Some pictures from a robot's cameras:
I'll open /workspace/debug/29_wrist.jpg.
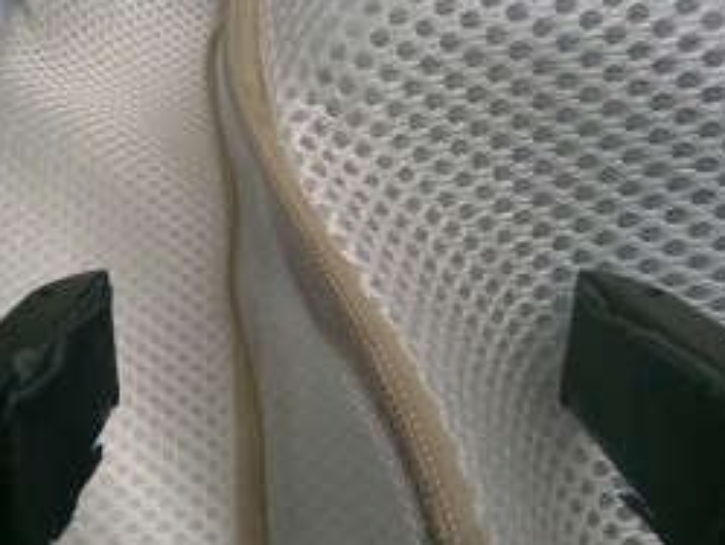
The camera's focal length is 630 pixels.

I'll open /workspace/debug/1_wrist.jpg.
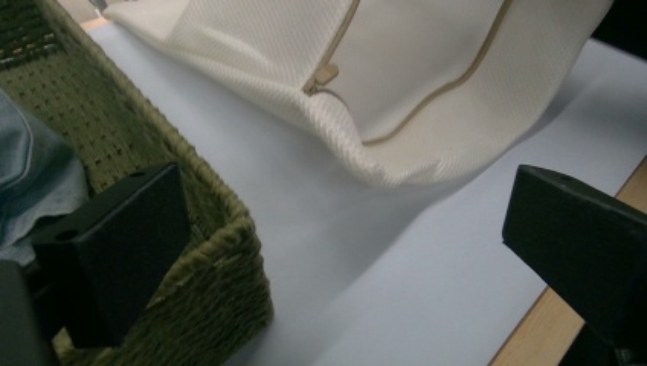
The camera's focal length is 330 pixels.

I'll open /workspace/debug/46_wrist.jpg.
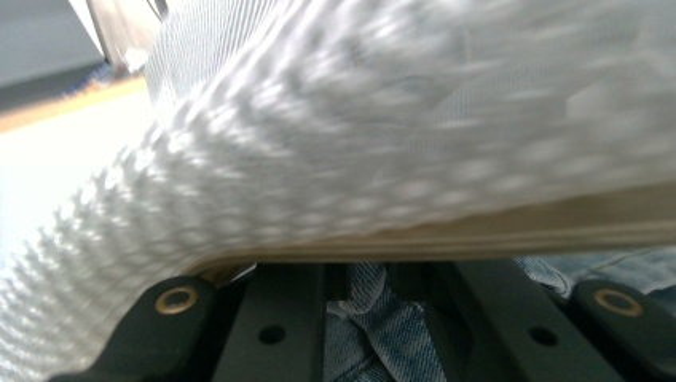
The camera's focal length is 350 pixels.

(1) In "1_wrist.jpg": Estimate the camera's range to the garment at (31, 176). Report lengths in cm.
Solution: It's 20.9 cm away.
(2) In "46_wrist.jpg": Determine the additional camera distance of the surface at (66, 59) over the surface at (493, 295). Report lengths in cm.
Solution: Depth difference is 117.0 cm.
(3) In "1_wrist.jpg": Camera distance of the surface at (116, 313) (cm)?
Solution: Approximately 6.2 cm.
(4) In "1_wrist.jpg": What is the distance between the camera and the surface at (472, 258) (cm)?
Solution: Somewhere near 23.3 cm.
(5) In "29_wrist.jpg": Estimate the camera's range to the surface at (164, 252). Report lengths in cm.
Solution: Maybe 15.4 cm.
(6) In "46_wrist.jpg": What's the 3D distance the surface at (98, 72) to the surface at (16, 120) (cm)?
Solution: 122.9 cm or so.
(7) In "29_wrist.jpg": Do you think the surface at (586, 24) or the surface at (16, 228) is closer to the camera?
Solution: The surface at (586, 24), by the look of it.
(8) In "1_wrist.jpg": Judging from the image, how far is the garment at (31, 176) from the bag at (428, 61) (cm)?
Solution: I get 35.3 cm.
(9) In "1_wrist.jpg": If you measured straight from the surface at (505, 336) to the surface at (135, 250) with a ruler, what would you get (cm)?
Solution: That's roughly 22.1 cm.
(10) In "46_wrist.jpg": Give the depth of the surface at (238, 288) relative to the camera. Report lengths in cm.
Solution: Maybe 7.2 cm.
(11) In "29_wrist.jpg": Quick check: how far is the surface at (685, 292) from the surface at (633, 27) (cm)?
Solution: I get 3.7 cm.
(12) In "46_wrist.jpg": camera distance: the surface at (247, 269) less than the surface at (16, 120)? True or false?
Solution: True.
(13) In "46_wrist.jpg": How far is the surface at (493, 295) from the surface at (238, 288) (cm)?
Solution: Close to 5.0 cm.
